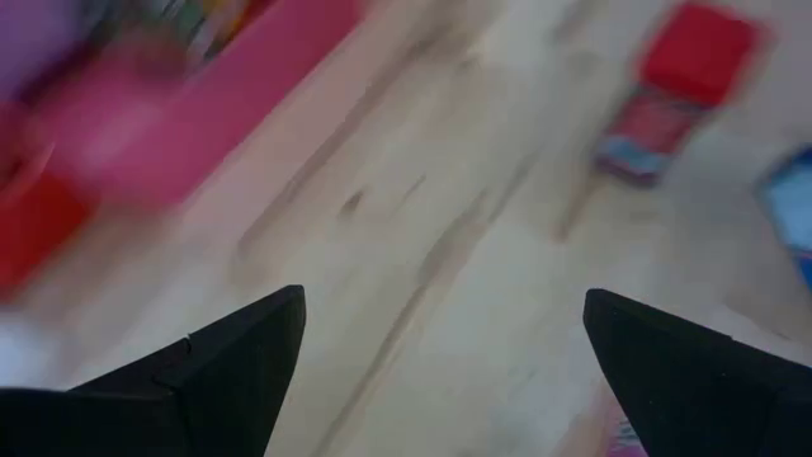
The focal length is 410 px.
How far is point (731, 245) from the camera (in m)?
0.241
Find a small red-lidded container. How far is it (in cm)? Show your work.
Location: (698, 56)
Edges: (638, 71), (708, 112)
Apparent span = √((708 − 638)² + (112 − 71)²) = 81 px
Physical span ≈ 3.8 cm
Depth = focal length × physical span / apparent span = 410 × 3.8 / 81 = 19.2 cm
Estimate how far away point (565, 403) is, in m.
0.211
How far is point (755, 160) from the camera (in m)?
0.265
